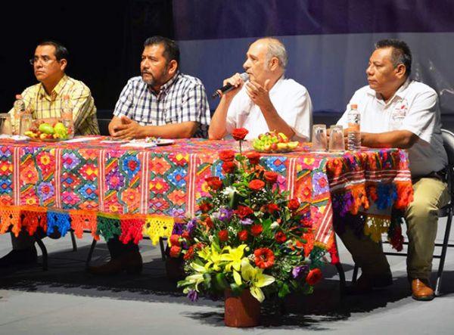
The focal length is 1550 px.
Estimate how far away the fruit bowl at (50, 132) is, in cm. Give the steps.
Edge pixels: (24, 132), (69, 130)
Physical span ≈ 23.9 cm
Apparent span = √((69 - 24)² + (132 - 130)²) = 45 px
Depth = focal length × physical span / apparent span = 1550 × 23.9 / 45 = 823.2 cm
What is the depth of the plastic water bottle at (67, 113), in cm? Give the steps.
Edge pixels: (65, 94), (69, 137)
Physical span ≈ 24.0 cm
Apparent span = √((69 - 65)² + (137 - 94)²) = 43 px
Depth = focal length × physical span / apparent span = 1550 × 24.0 / 43 = 865.1 cm
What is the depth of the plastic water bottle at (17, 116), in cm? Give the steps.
Edge pixels: (20, 94), (17, 134)
Physical span ≈ 23.6 cm
Apparent span = √((20 - 17)² + (134 - 94)²) = 40 px
Depth = focal length × physical span / apparent span = 1550 × 23.6 / 40 = 914.5 cm
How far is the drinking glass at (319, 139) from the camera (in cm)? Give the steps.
Edge pixels: (319, 124), (319, 151)
Physical span ≈ 12.9 cm
Apparent span = 151 - 124 = 27 px
Depth = focal length × physical span / apparent span = 1550 × 12.9 / 27 = 740.6 cm
